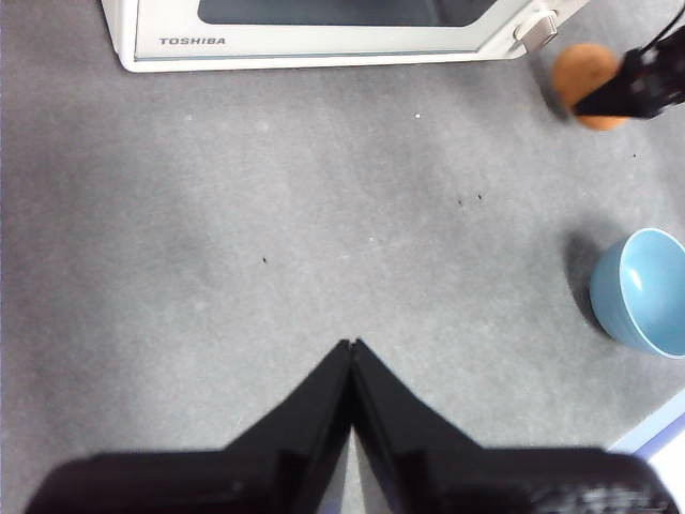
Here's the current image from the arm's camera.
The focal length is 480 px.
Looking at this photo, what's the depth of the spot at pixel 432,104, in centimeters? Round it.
Around 46 cm.
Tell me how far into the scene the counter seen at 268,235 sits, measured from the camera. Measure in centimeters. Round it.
I'd say 36 cm.
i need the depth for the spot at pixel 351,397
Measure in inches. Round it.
4 in from the camera.
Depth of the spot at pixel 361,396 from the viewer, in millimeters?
Around 101 mm.
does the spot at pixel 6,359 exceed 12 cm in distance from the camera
yes
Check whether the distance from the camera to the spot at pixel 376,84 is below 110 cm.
yes
